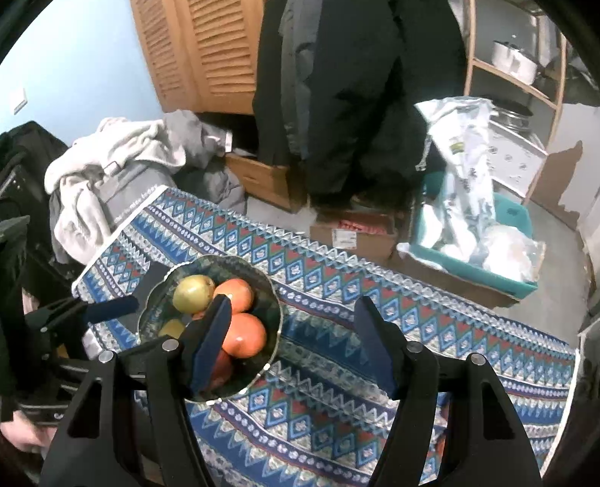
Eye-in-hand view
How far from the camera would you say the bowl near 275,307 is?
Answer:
31.5 centimeters
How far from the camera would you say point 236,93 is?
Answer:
63.2 centimeters
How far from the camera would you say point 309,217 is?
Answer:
95.8 centimeters
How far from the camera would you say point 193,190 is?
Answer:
82.6 centimeters
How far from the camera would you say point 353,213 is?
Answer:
78.2 centimeters
